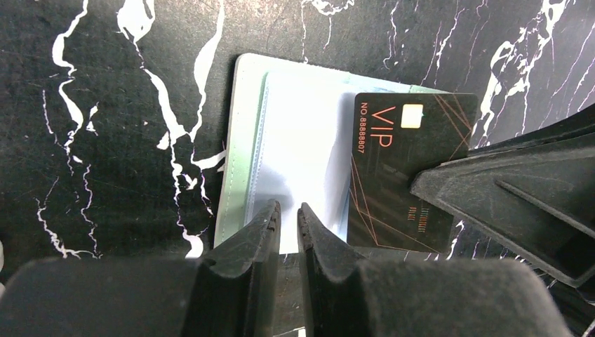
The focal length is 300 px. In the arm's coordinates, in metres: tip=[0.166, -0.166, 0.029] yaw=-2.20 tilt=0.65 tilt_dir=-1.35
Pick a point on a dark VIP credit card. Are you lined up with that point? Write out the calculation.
Dark VIP credit card: pixel (412, 126)
Where the gripper would land if it went straight down: (278, 198)
Gap right in the image ≈ 0.055 m
Gap up in the image ≈ 0.039 m
Image right, in the arm's axes = (cos(yaw), sin(yaw)) = (cos(-2.20), sin(-2.20)) = (-0.589, -0.808)
Image up, in the arm's axes = (-sin(yaw), cos(yaw)) = (0.808, -0.589)
Move = gap right × image right + gap up × image up = 0.055 × (-0.589, -0.808) + 0.039 × (0.808, -0.589) = (-0.001, -0.067) m
New position = tip + move = (0.166, -0.166) + (-0.001, -0.067) = (0.165, -0.233) m
Distance to move = √((-0.001)² + (-0.067)²) = 0.067 m
Lined up (within 0.02 m)? 0.067 ≥ 0.02, so no
